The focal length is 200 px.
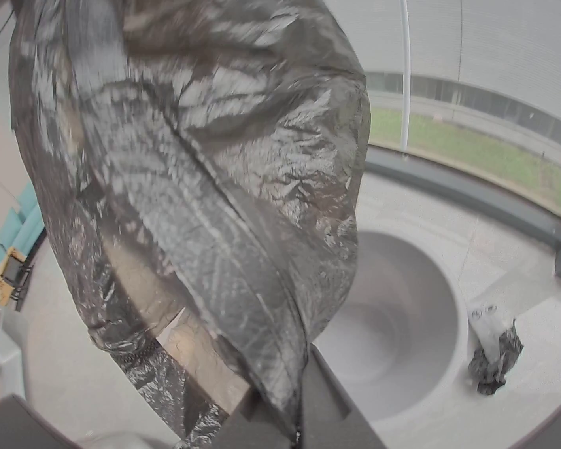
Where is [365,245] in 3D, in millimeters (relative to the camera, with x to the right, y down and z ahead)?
(114, 27, 260)

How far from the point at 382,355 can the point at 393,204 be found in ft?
1.273

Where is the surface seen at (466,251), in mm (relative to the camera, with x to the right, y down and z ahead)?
(443, 60, 376)

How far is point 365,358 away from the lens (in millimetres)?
327

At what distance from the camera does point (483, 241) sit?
0.368m

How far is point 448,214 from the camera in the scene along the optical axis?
444 mm

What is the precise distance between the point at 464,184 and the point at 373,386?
54.0 centimetres

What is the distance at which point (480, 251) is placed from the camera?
36.0cm

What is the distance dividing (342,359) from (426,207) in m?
0.439

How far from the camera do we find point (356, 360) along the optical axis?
0.330 meters

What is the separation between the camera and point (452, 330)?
151 millimetres

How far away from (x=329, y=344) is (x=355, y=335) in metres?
0.057

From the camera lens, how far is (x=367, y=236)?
0.249 m

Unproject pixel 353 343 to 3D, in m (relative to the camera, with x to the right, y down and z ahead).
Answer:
(0.142, 0.235, 0.351)

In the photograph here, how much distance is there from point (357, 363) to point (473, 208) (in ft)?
1.633

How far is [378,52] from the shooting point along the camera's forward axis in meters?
0.428

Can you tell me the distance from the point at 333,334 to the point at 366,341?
0.226 feet

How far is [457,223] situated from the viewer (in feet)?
1.383
